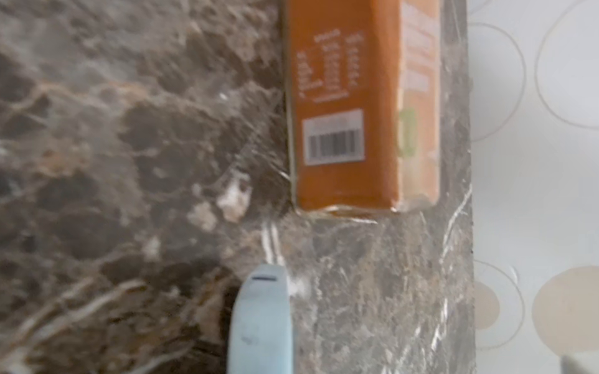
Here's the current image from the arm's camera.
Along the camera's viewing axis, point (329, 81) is fourteen centimetres out.
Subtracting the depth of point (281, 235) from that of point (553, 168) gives twenty-seven centimetres.
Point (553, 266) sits forty-four centimetres from the camera.
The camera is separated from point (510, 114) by forty-four centimetres.
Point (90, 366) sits nine centimetres from the camera.
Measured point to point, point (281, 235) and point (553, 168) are thirty-seven centimetres apart.
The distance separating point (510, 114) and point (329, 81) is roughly thirty-five centimetres.
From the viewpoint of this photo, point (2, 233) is eight centimetres away.
